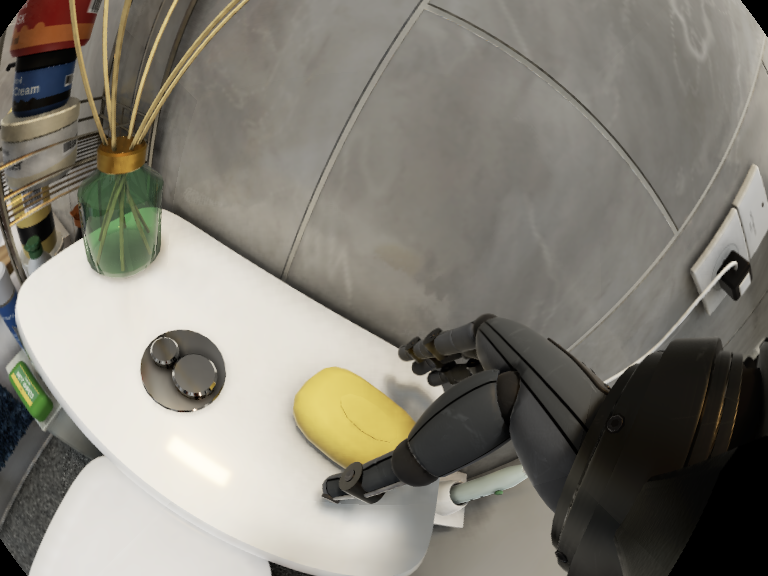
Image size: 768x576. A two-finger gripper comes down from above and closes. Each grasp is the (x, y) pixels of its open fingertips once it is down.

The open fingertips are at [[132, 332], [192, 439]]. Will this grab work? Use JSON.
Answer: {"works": false, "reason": "slips"}

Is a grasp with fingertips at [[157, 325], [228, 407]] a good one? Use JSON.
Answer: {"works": true}

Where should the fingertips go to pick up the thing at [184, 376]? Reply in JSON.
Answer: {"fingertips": [[159, 320], [219, 422]]}

